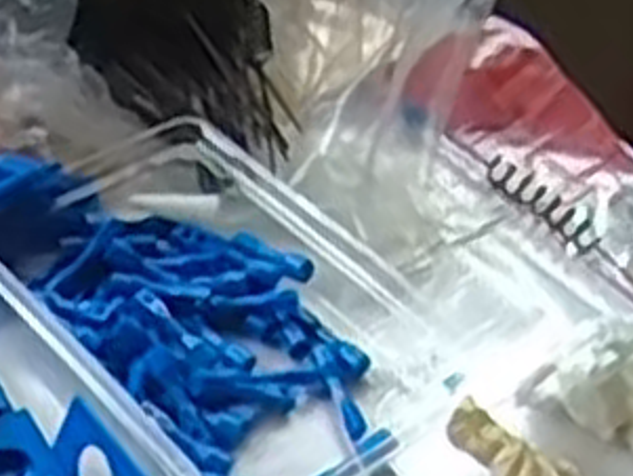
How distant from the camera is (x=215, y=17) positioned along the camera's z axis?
669 millimetres

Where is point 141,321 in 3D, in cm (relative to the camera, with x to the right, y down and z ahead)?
(-6.2, 3.0, 51.7)

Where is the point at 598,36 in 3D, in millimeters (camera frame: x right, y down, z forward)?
(319, -229, 1676)

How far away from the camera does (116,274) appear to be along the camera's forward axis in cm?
53.0

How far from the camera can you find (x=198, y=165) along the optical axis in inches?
22.62

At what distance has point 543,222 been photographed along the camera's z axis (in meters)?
0.616

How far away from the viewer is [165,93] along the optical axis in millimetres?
622

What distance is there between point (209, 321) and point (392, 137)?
5.91 inches

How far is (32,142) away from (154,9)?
0.392 feet

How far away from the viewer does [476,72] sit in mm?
677

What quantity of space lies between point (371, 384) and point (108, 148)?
0.481 ft

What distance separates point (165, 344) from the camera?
1.688 ft

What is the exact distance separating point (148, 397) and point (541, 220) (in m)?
0.205

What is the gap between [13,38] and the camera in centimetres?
57.1

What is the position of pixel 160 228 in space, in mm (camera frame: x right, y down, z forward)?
(-59, -4, 553)

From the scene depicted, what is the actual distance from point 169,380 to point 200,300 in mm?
44

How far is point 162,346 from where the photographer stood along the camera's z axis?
512mm
